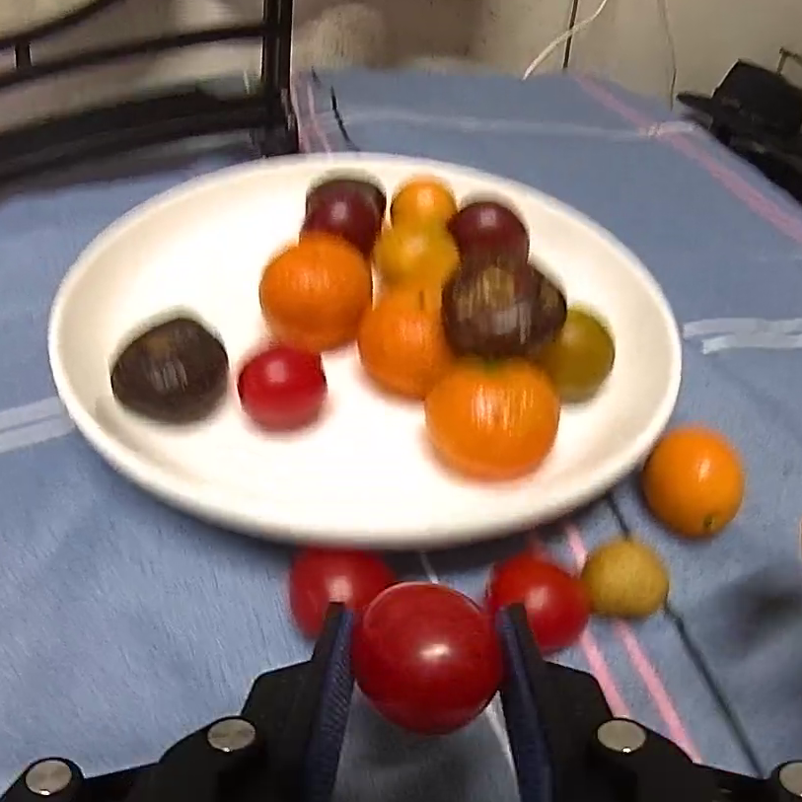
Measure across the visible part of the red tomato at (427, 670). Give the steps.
Physical span ≈ 2.9 cm
Edge pixels: (427, 583), (427, 733)
Apparent span = 733 - 583 = 150 px
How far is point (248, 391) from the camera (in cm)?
19.2
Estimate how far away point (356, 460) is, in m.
0.207
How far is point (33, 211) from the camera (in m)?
0.315
